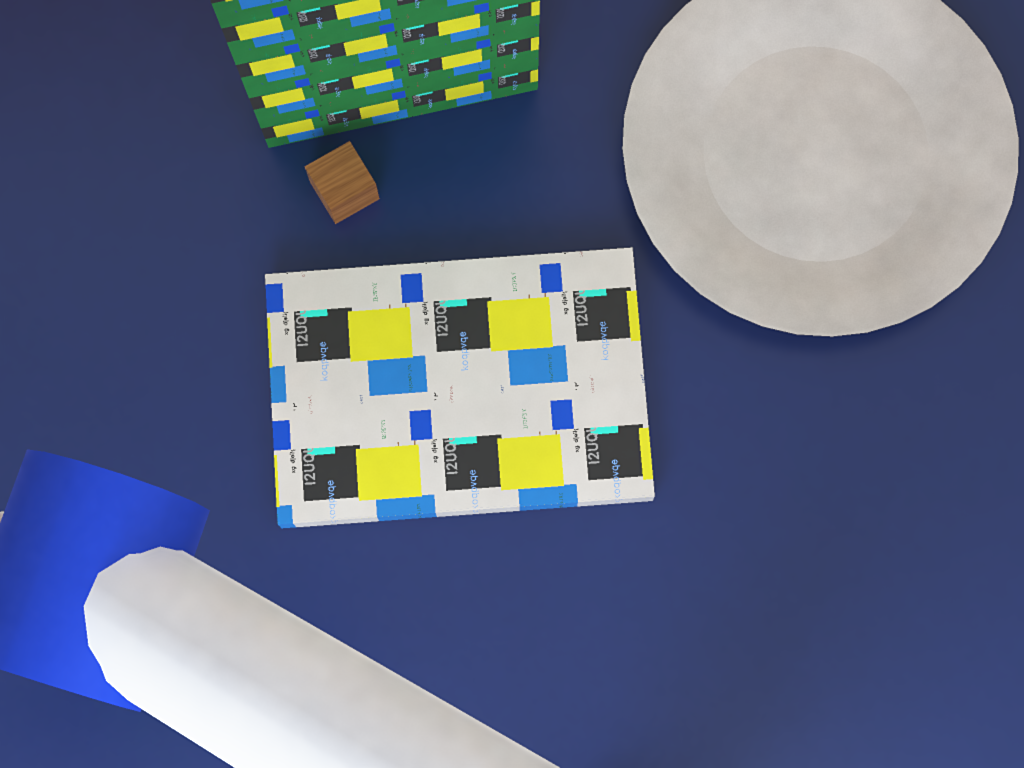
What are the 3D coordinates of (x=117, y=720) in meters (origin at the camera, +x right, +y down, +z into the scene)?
(-0.255, 0.217, 1.270)

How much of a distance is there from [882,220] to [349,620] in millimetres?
447

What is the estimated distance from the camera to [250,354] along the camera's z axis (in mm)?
1318

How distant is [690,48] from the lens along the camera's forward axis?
52.88 inches

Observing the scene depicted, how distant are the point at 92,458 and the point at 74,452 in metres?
0.013

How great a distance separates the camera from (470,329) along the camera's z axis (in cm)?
129.9

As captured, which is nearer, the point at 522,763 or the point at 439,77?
the point at 522,763

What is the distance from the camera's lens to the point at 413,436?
1.285 meters

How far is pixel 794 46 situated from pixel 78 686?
72.5cm

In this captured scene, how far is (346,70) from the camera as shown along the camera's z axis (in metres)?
1.241

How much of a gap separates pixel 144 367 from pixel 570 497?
0.981 feet

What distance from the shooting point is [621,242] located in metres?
1.332

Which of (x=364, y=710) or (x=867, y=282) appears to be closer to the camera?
(x=364, y=710)

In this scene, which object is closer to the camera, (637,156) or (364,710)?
(364,710)

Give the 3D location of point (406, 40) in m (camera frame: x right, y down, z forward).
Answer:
(-0.065, -0.212, 1.215)

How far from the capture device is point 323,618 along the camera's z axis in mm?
1282

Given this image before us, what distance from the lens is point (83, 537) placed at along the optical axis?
2.845 feet

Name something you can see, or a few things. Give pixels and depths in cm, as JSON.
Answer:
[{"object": "book", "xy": [457, 388], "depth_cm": 129.1}, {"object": "cube", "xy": [342, 182], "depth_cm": 130.6}]
